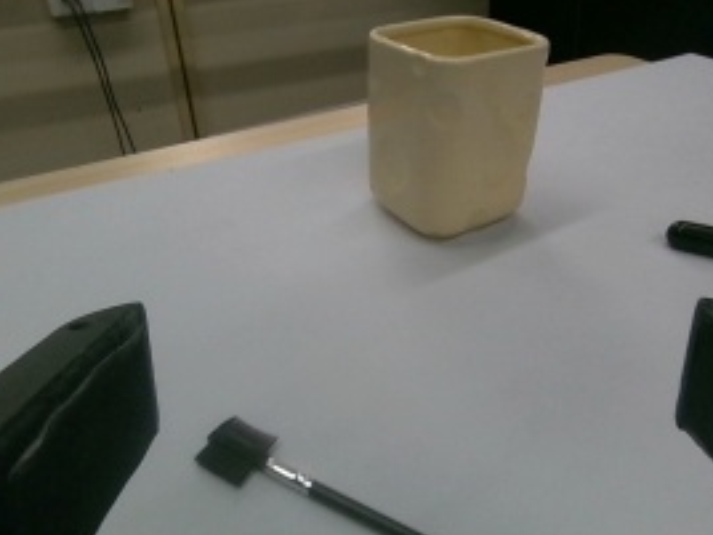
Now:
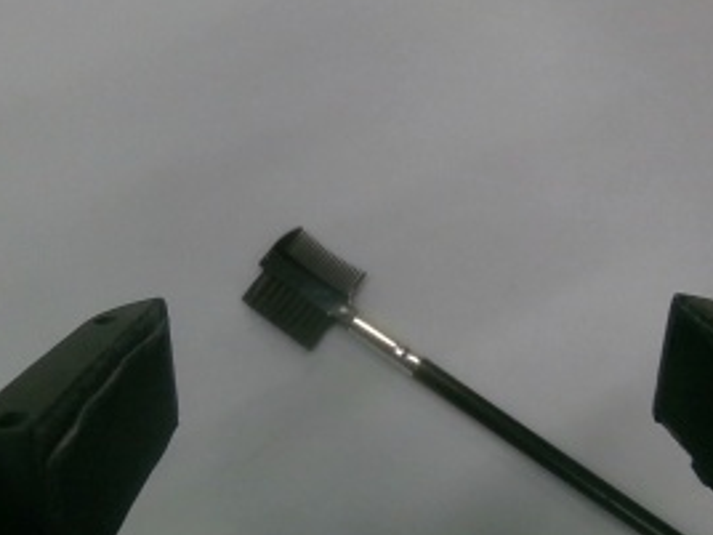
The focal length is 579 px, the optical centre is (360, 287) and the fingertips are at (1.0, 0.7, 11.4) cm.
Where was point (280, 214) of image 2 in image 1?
[223, 410]
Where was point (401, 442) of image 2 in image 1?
out of view
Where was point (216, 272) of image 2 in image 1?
[178, 444]
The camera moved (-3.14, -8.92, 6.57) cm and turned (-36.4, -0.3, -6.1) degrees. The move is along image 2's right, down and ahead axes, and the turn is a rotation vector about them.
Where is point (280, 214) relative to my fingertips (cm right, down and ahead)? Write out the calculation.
Match in image 1: (223, 410)
Lens distortion: small
Without the rotation = (223, 410) rotated by (36.4, 0.3, 6.1) degrees = (223, 8)
Disparity in y = 8 - 214 = -206 px
Pixels from centre = 8 - 287 = -279 px
Depth = (focal length * move down - pixels from centre * move ahead) / disparity = (579 * (-8.92) - (-279) * 6.57) / (-206) = (-5164.68 - (-1833.03)) / (-206) = -3331.65 / (-206) = 16.2 cm
Right of the camera = (x - centre x) * depth / focal length = (280 - 360) * 16.2 / 579 = -2.2 cm
Down from the camera = (y - centre y) * depth / focal length = (214 - 287) * 16.2 / 579 = -2.0 cm
Offset = (right, down, depth) - fingertips = (-2.2, -2.0, 16.2) - (1.0, 0.7, 11.4) = (-3.2, -2.7, 4.8) cm
Between the fingers? no
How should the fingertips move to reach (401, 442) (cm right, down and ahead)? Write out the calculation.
Match in image 1: out of view, so can't triangulate
Depth ≈ 14.6 cm
Right of the camera = (x - centre x) * depth / focal length = (401 - 360) * 14.6 / 579 = 1.0 cm
Down from the camera = (y - centre y) * depth / focal length = (442 - 287) * 14.6 / 579 = 3.9 cm
Offset = (right, down, depth) - fingertips = (1.0, 3.9, 14.6) - (1.0, 0.7, 11.4) = (0.0, 3.2, 3.2) cm
Between the fingers? no
